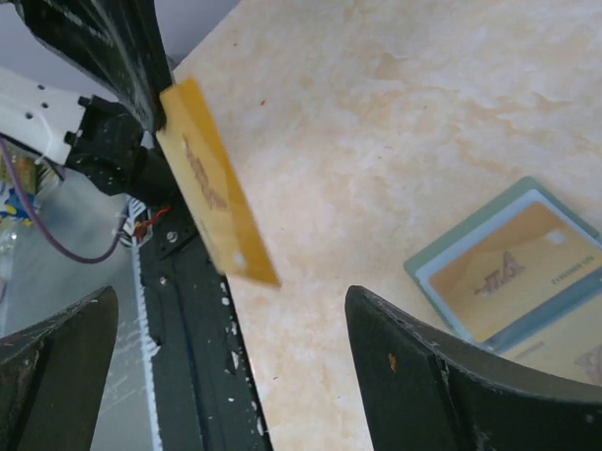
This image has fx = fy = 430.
* **the card at (x=534, y=256) left/right of gripper:** Right
* **the card at (x=534, y=256) forward offset from the fingertips along the gripper's pointing direction:** 0.079 m
